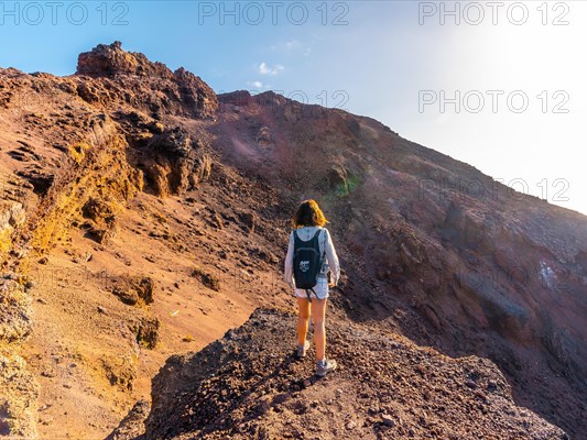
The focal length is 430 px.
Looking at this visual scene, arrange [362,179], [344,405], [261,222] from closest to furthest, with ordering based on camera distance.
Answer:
[344,405] → [261,222] → [362,179]

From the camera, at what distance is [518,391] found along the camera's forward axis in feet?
50.0

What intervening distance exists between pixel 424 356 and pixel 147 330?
15.9ft

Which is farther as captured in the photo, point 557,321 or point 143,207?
point 557,321

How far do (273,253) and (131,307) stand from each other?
27.9 feet

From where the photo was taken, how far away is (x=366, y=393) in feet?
11.2

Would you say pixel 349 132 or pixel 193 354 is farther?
pixel 349 132

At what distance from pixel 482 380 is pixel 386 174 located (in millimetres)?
21202

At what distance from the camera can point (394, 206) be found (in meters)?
21.8

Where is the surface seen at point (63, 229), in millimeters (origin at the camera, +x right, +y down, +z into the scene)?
(-4502, 183, 8630)

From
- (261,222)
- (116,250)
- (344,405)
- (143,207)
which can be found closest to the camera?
(344,405)

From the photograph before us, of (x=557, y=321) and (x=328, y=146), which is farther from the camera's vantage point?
(x=328, y=146)

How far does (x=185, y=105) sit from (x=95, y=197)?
15.2 m

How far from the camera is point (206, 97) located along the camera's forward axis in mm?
26244

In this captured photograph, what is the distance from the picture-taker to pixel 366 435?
9.66 feet

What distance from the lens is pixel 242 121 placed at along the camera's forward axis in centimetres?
2585

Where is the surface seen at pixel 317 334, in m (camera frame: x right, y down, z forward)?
(0.21, 0.99, 3.73)

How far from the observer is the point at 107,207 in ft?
34.6

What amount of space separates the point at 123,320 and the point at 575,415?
52.5 ft

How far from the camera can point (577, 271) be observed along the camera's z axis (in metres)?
22.8

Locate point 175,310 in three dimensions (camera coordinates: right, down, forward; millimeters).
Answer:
(-2440, 1886, 9077)

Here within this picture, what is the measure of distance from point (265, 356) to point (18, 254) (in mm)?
3893

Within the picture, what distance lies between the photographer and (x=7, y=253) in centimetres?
532
